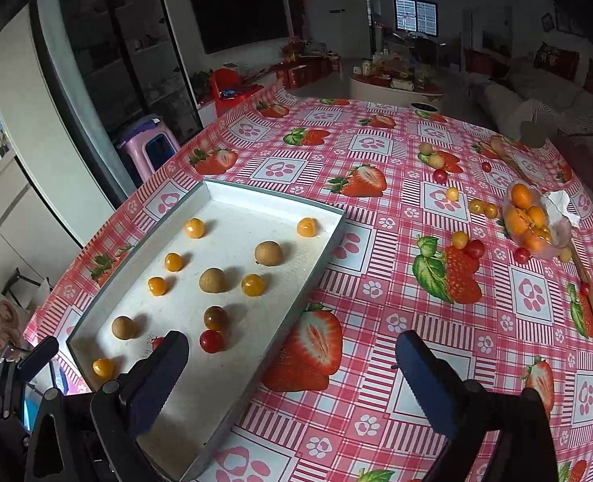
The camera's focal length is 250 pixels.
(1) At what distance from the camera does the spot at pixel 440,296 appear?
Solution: Roughly 21.2 centimeters from the viewpoint.
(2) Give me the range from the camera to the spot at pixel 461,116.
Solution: The depth is 184.1 centimeters.
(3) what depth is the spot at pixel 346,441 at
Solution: Its depth is about 14.1 centimeters.
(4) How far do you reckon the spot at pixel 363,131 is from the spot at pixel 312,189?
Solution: Around 21.7 centimeters, point to point.
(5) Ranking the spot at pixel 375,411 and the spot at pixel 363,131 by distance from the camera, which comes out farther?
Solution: The spot at pixel 363,131 is the farther one.
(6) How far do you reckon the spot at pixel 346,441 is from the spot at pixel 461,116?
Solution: Straight line: 273.5 centimeters.
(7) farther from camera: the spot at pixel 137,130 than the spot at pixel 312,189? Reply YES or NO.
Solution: YES
